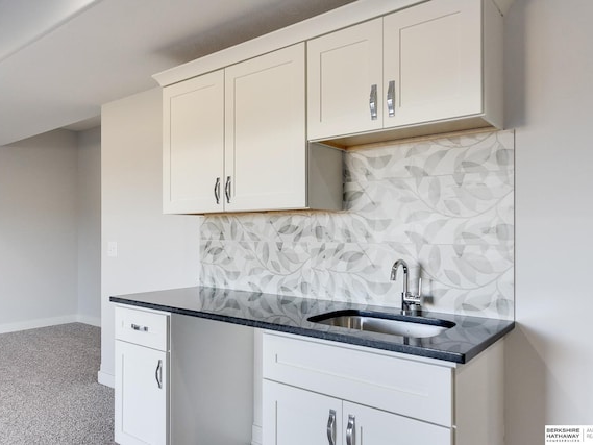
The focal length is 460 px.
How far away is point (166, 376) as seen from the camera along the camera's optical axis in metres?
2.31

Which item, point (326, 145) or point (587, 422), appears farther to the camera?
point (326, 145)

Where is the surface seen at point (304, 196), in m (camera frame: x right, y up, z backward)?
(0.04, 0.12, -2.13)

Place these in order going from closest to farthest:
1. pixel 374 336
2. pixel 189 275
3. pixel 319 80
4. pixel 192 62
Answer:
pixel 374 336 < pixel 319 80 < pixel 192 62 < pixel 189 275

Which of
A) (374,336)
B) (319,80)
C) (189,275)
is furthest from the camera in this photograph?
(189,275)

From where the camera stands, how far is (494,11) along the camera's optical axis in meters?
1.81

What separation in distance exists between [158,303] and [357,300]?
3.33 ft

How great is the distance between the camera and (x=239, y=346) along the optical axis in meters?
2.64

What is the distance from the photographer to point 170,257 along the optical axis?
3.31m

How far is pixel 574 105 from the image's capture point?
180 cm

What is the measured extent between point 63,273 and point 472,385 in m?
5.90

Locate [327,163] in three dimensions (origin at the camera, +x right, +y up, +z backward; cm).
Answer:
(15, 29, -226)

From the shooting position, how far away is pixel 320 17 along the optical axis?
80.3 inches

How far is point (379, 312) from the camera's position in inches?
82.8

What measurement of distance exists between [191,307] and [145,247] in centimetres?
144

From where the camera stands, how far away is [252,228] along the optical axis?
2782 millimetres

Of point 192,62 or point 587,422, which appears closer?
point 587,422

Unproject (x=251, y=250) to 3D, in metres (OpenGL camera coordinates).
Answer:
(-0.27, -0.17, -2.78)

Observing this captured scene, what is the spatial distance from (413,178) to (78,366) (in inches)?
143

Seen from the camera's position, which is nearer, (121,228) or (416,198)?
(416,198)

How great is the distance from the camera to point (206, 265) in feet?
9.92

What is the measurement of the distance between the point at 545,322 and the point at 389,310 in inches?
24.8

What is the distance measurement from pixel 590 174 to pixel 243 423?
2.13m
